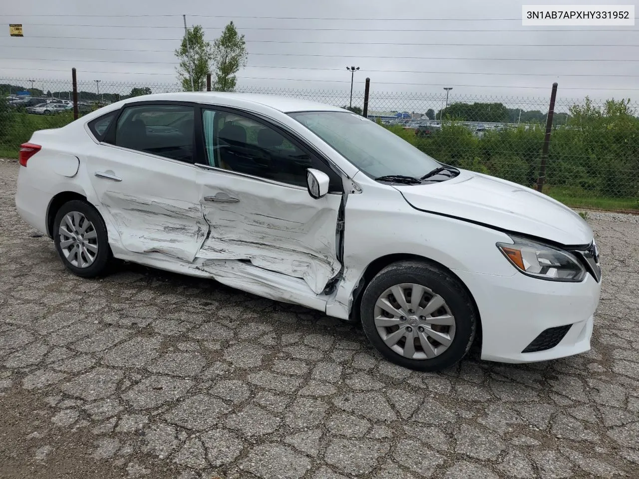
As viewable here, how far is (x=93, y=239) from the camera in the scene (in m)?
4.34

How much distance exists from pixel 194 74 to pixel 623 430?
794 inches

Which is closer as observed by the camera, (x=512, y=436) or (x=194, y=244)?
(x=512, y=436)

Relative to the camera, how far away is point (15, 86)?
12219 mm

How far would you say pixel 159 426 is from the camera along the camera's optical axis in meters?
2.61

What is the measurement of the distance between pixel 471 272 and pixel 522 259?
11.0 inches

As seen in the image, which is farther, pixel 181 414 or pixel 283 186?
pixel 283 186

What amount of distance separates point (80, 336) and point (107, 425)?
1.09 m

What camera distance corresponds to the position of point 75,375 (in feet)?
9.95

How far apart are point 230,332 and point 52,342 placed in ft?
3.75

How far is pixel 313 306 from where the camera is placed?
347 centimetres

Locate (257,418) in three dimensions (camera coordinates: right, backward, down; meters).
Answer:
(-0.32, -2.70, 0.93)

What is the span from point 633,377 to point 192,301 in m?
3.13

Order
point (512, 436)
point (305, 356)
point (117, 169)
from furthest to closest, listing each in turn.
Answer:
point (117, 169)
point (305, 356)
point (512, 436)

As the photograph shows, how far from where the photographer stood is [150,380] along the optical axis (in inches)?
119

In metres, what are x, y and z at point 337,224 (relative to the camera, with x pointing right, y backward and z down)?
(0.11, -3.35, -0.10)

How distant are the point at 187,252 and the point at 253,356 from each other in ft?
3.44

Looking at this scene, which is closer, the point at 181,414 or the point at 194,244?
the point at 181,414

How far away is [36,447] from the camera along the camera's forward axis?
2.45 meters

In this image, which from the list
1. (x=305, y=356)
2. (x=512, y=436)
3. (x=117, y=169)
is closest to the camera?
(x=512, y=436)

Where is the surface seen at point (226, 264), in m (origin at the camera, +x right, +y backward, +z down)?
(-0.68, -3.83, 0.18)

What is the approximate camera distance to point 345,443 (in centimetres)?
255

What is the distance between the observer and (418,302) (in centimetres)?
308
